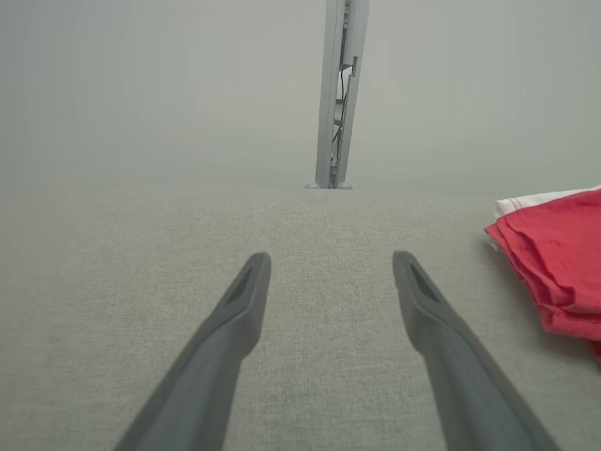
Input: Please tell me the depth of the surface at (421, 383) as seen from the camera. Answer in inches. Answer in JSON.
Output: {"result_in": 6.4}
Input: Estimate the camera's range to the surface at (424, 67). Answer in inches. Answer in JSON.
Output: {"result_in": 23.6}
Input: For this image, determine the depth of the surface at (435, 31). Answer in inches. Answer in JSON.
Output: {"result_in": 22.4}
